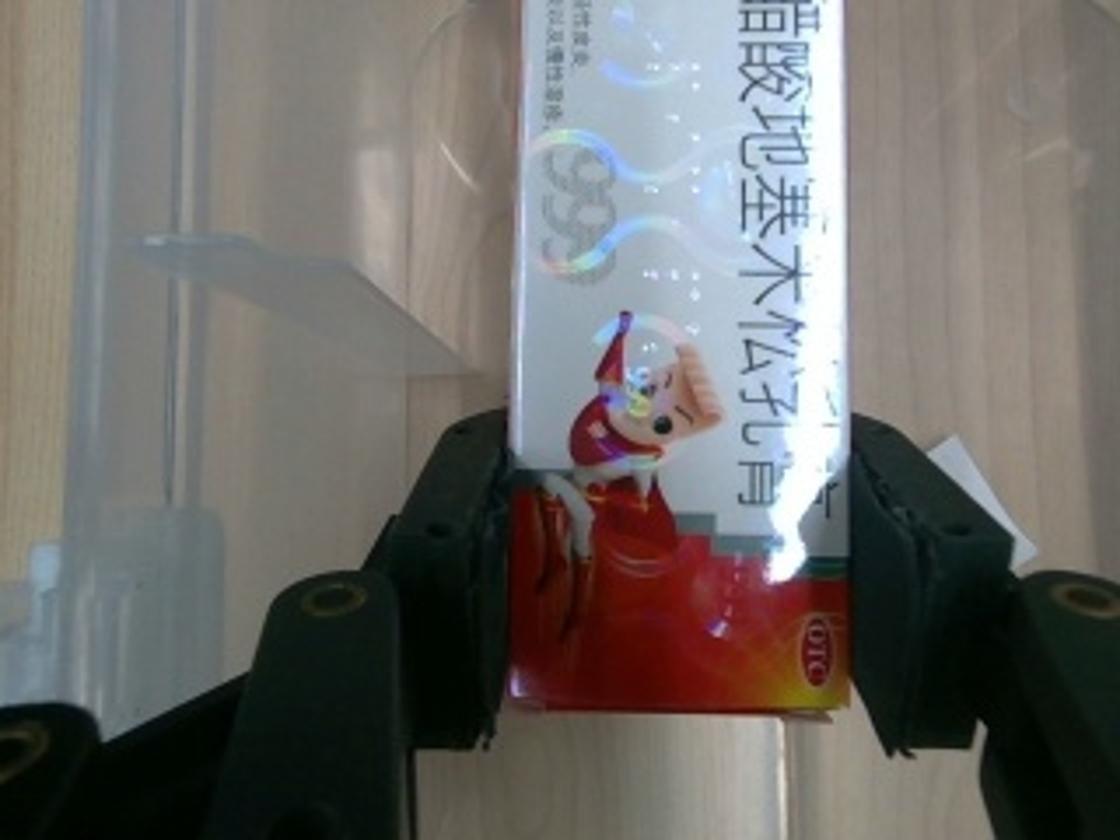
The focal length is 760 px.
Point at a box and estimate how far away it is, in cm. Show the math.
Position in the image: (680, 236)
Edge pixels: (516, 355), (845, 355)
Size in the image = 845 − 516 = 329 px
True size ≈ 3.9 cm
Depth = focal length × true size ÷ size in the image = 760 × 3.9 ÷ 329 = 9.0 cm
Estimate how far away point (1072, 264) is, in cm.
17.7
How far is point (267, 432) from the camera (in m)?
0.176
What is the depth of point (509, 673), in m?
0.089
